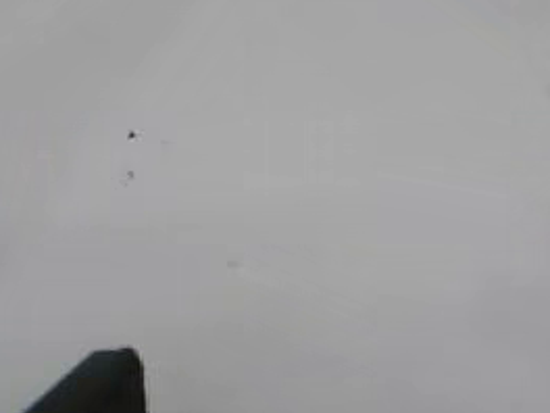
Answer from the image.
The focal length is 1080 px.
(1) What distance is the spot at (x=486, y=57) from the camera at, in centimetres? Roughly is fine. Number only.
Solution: 44
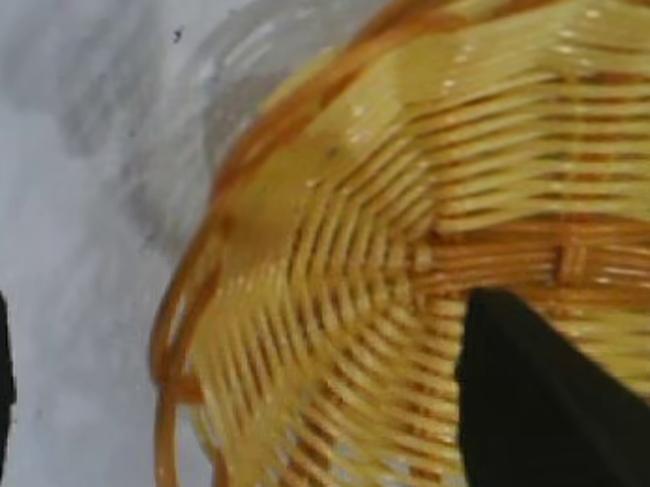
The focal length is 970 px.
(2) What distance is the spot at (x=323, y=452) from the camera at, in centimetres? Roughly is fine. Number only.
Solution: 16
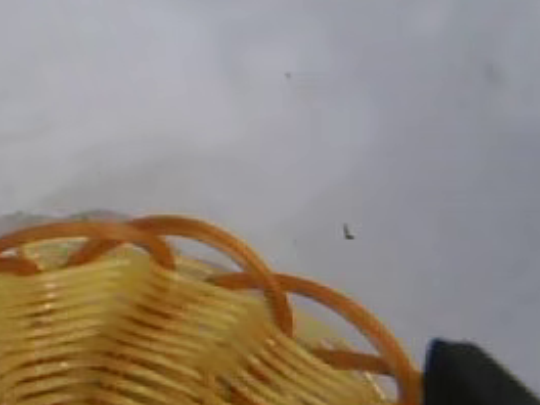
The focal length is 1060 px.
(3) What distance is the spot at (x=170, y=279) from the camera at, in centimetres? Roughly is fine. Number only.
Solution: 19
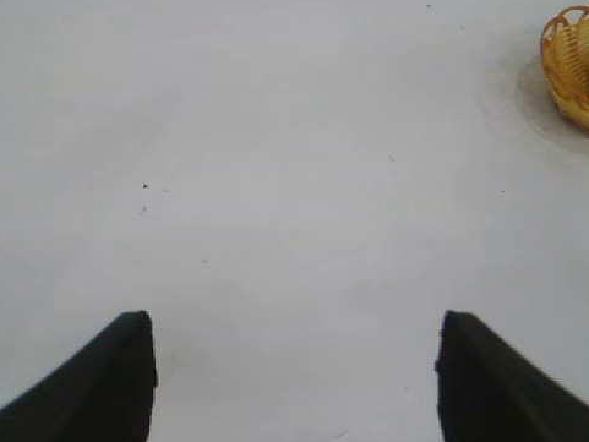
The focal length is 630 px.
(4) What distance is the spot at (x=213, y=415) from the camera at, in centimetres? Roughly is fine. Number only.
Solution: 34
